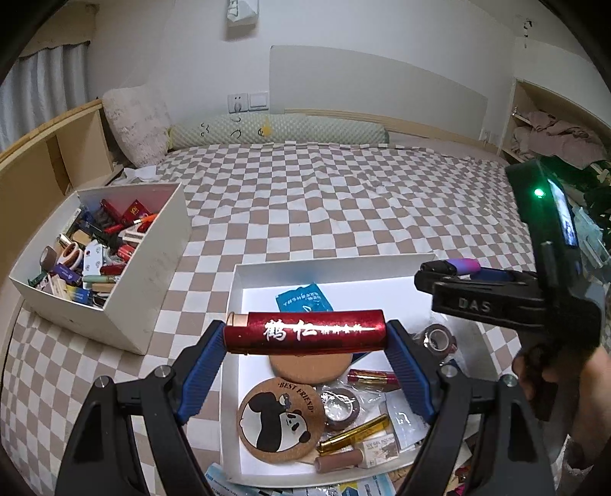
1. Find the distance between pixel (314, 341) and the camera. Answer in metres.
0.104 m
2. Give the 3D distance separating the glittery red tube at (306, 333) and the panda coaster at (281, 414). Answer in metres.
0.154 m
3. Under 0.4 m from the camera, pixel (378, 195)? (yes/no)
no
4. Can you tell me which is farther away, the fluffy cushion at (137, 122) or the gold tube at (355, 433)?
the fluffy cushion
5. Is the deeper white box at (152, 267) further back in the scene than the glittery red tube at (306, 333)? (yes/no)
yes
